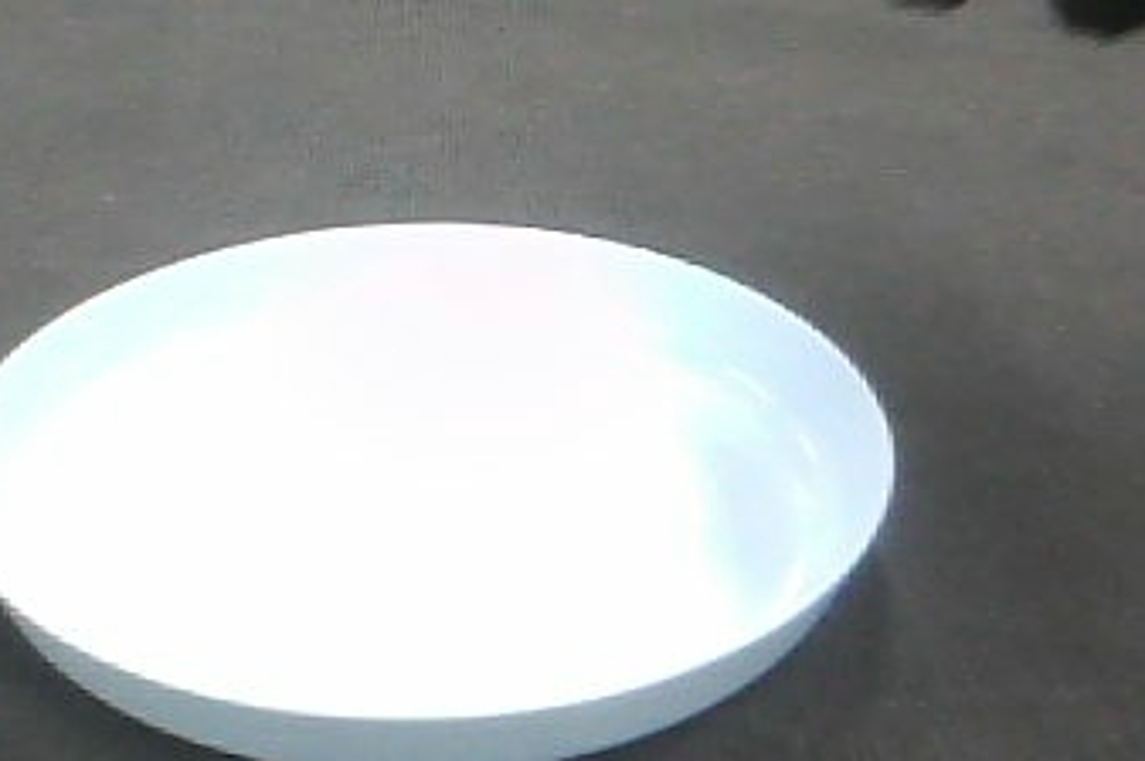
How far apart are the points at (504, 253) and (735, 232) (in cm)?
8.6
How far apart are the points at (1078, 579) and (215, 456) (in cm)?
17.4
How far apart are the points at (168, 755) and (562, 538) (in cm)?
8.9
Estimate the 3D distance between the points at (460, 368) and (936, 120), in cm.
24.0
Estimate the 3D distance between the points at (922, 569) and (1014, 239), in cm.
17.5
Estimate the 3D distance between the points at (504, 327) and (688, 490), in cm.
8.4
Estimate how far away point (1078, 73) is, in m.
0.59
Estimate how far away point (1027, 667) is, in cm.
29.6
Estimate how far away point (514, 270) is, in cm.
41.6
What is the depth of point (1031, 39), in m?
0.63
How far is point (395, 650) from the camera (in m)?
0.29
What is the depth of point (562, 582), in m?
0.31
